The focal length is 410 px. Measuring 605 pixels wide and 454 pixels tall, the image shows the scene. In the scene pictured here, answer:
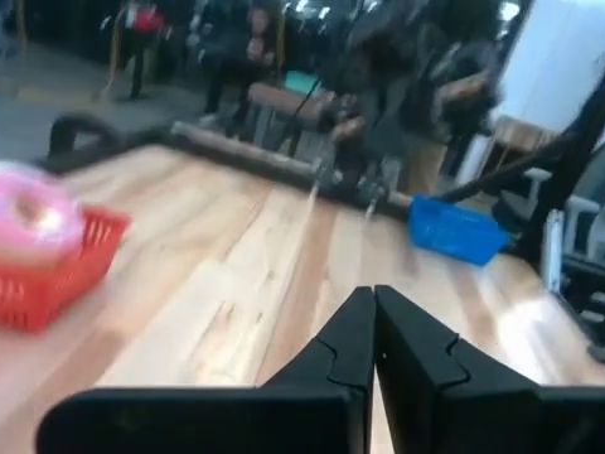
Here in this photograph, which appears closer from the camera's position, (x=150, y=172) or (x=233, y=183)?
(x=150, y=172)

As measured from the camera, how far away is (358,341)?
0.237 feet

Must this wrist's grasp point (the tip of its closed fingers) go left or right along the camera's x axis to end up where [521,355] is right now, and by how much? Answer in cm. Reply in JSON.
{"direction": "right", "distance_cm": 22.7}

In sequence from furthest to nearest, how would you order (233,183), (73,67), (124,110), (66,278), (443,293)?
1. (73,67)
2. (124,110)
3. (233,183)
4. (443,293)
5. (66,278)

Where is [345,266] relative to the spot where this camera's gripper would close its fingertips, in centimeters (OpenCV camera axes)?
(3.7, 3.1, 41.9)

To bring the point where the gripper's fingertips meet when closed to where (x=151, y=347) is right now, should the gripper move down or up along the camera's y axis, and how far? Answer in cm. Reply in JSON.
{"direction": "down", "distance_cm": 7.2}

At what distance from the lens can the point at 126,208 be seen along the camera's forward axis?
0.519 metres

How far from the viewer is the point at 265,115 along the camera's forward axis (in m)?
2.140

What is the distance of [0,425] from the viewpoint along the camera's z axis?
0.789ft

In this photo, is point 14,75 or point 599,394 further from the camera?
point 14,75

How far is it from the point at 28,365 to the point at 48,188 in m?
0.130

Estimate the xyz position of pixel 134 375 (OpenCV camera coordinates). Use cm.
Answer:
(-11.6, 10.3, 29.3)

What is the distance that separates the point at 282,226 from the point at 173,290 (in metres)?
0.230

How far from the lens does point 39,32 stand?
176.28 inches

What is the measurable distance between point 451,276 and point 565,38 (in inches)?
79.16

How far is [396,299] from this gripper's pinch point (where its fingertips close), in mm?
14

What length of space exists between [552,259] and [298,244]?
450 mm

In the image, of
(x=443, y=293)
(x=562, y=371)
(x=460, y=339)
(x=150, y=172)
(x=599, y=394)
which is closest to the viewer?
(x=599, y=394)

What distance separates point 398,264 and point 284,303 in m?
0.225

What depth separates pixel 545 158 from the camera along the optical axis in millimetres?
672

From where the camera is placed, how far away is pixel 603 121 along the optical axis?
626 mm

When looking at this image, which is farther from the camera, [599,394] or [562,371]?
[562,371]

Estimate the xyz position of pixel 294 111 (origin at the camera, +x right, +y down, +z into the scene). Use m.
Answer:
(-0.036, -0.574, 2.052)

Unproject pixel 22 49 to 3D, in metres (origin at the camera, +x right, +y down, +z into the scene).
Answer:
(-2.844, -1.805, 4.413)

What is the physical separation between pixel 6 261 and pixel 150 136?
523 mm

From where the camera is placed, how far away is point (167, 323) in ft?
1.145

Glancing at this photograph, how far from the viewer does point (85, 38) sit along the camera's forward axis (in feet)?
14.579
